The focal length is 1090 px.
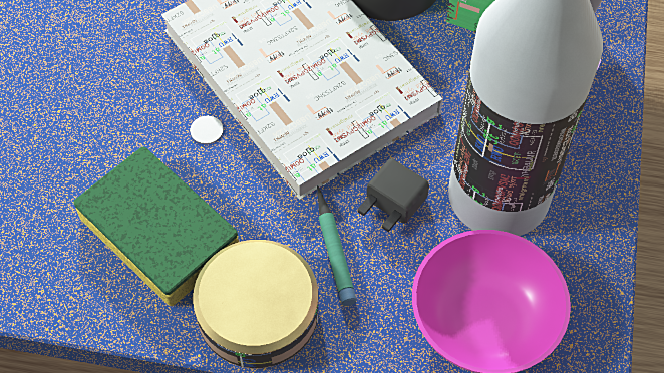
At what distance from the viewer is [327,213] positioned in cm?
79.6

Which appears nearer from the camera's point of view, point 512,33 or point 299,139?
point 512,33

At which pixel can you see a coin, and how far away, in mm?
(206, 129), 843 mm

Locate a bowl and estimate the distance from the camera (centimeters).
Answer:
(490, 302), 76.7 centimeters

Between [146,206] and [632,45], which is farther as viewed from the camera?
[632,45]

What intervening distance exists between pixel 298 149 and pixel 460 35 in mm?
181

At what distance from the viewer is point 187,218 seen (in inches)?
30.59

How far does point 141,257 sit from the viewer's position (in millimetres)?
761

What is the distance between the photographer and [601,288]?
77.7 cm

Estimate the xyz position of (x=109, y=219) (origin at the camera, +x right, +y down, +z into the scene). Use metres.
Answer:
(-0.158, 0.023, 0.777)

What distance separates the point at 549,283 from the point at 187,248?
0.253 metres

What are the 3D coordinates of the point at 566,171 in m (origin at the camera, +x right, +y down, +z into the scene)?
(0.177, -0.011, 0.826)

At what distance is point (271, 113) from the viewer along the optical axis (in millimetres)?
828

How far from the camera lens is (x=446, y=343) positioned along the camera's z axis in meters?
0.745

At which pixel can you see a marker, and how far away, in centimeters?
(335, 253), 77.9 centimeters

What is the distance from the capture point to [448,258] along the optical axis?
2.517 ft

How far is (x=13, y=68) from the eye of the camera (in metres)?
0.876

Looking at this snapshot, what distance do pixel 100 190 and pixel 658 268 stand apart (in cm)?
98.2

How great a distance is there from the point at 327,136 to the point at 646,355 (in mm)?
824
